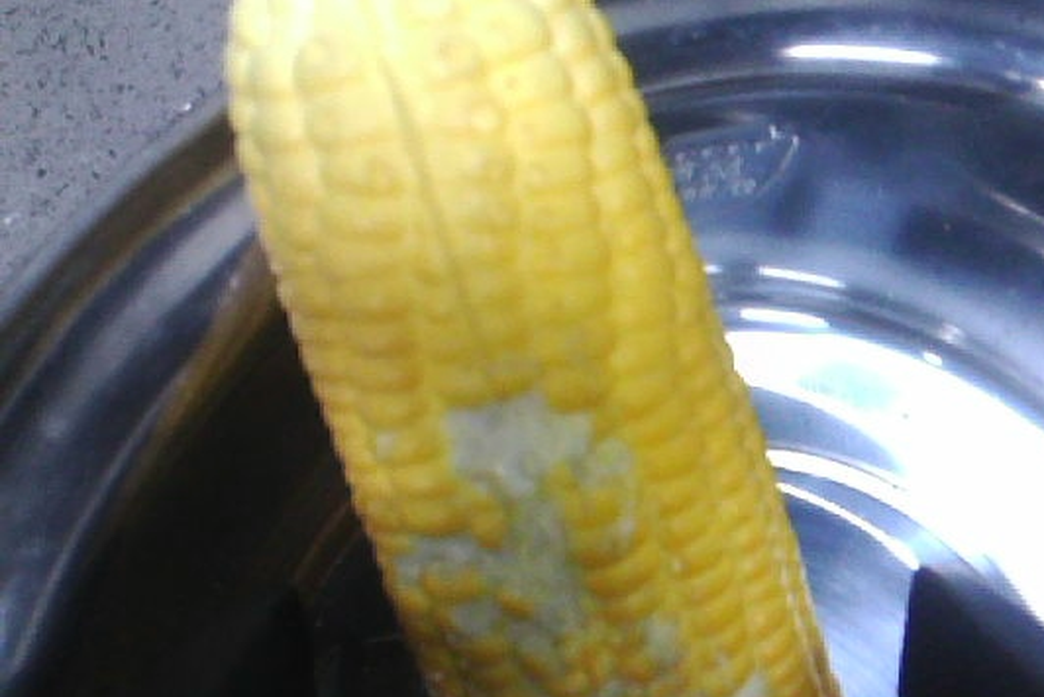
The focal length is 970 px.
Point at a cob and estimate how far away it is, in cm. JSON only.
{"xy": [534, 399], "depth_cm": 8.7}
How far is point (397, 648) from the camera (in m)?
0.155
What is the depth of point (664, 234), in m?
0.094
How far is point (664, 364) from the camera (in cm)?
9.2
